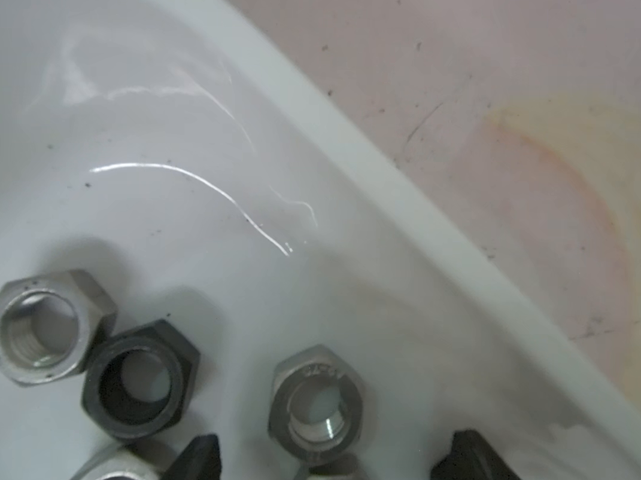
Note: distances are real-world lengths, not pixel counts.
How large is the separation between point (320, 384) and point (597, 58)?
0.13 metres

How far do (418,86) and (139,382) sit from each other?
11.1 centimetres

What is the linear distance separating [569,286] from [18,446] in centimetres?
16.0

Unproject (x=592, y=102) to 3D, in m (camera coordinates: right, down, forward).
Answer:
(0.090, -0.042, 0.129)

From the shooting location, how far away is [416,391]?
0.381 ft

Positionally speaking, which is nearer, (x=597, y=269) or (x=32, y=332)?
(x=32, y=332)

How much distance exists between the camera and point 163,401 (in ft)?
0.34

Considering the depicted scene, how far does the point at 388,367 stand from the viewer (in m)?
0.12

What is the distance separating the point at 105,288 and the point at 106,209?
0.02 meters

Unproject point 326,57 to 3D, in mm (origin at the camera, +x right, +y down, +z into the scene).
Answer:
(2, -51, 119)

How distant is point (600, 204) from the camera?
127 millimetres

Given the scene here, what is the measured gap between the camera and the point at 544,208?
125 millimetres

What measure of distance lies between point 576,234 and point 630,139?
37mm

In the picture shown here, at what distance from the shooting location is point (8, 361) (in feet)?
0.31

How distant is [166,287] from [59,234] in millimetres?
29

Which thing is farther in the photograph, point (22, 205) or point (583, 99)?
point (583, 99)

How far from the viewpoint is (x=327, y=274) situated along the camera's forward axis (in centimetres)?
11.4

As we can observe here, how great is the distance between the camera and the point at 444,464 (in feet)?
0.37

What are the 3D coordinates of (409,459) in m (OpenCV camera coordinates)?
(0.025, 0.058, 0.115)

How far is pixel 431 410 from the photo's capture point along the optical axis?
0.381 feet

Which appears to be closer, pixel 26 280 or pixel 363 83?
pixel 26 280
